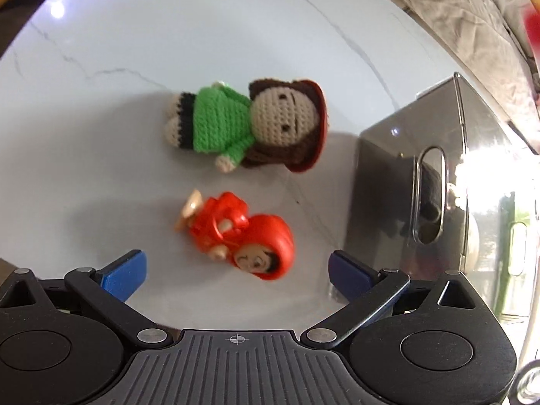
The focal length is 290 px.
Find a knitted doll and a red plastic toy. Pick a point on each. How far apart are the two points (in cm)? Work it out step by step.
Knitted doll: pixel (279, 125), depth ≈ 20.5 cm
Red plastic toy: pixel (258, 244), depth ≈ 19.5 cm
Gap across the image ≈ 8.5 cm
Depth gap = 20.5 − 19.5 = 1.0 cm
Straight-line distance = √(gap across the image² + depth gap²) = √(8.5² + 1.0²) = 8.6 cm
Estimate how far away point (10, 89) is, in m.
0.194
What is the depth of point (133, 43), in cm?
24.0
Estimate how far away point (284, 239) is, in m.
0.201
